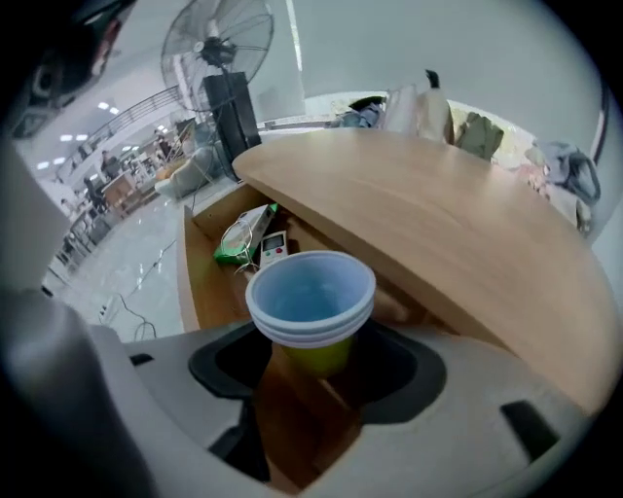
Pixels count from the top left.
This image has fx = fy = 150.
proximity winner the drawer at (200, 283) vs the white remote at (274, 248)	The drawer.
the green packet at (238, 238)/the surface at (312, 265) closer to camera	The surface at (312, 265).
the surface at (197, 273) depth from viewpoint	12 cm.
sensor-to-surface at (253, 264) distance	20 cm.
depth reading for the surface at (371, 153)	17 cm.
